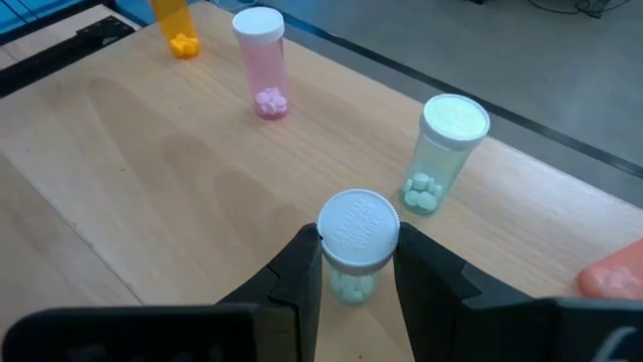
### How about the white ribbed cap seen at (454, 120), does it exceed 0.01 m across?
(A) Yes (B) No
(A)

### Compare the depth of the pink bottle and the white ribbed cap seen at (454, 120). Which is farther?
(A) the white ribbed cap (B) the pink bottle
(B)

